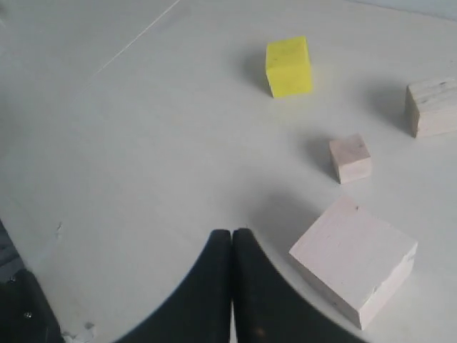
Q1. In photo terms, if a rope tied to the large pale wooden cube seen at (353,261) is pulled rightwards, does the large pale wooden cube seen at (353,261) move toward the centre or away from the centre?
A: away from the centre B: toward the centre
A1. A

Q2. Which edge should a side-to-side scan start from, left or right, if the large pale wooden cube seen at (353,261) is meant to come after the plywood cube seen at (432,107)?
A: right B: left
A2. A

Q3. Within the frame, could more equal-width items be lined up side by side to the left of the plywood cube seen at (432,107) than to its right?
A: yes B: no
A3. A

Q4. In image coordinates where y increases downward, which object has the bigger y value: the large pale wooden cube seen at (353,261) or the smallest pale cube seen at (350,159)?
A: the smallest pale cube B: the large pale wooden cube
A4. B

Q5. Trimming one side off the image so that the smallest pale cube seen at (350,159) is cut out, which side goes, the right or left?
A: left B: right
A5. B

Q6. When handing tools across in bottom-to-top image order, which of the large pale wooden cube seen at (353,261) or the smallest pale cube seen at (350,159) passes over last?
A: the large pale wooden cube B: the smallest pale cube
A6. B

